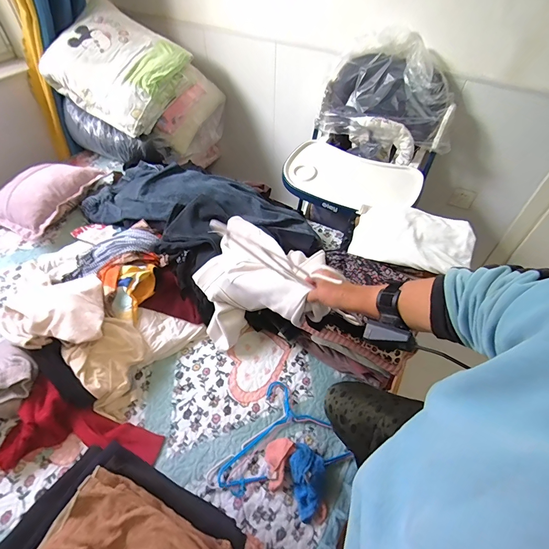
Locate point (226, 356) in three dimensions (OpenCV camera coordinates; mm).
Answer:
(-142, 243, 972)

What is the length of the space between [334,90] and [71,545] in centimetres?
153.6

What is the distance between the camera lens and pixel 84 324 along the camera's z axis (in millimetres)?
839

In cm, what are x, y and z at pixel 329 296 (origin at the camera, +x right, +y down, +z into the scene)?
(9.4, 3.8, 56.5)

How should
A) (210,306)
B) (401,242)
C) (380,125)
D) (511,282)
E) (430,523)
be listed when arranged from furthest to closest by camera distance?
(380,125) → (210,306) → (401,242) → (511,282) → (430,523)

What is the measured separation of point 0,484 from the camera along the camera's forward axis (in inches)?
30.44

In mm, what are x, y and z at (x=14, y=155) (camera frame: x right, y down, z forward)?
(-1432, -658, 1808)

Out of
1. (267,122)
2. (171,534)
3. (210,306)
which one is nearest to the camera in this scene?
(171,534)

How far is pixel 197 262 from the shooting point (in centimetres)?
101.3

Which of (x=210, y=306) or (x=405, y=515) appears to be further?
(x=210, y=306)

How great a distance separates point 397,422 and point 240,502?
441mm

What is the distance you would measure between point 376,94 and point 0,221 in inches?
60.70

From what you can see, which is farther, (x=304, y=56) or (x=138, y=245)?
(x=304, y=56)

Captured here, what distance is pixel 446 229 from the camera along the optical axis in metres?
0.93

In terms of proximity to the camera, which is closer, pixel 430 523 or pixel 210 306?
pixel 430 523

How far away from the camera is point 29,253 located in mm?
1225

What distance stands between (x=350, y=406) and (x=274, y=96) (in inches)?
57.21

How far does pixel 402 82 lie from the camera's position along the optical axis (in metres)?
1.21

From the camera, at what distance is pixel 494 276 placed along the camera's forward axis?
37.0 centimetres

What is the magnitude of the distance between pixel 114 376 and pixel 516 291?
0.90 m

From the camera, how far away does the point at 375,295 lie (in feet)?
1.70

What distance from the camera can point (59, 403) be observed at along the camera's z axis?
0.82m

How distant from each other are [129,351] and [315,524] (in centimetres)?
62.3
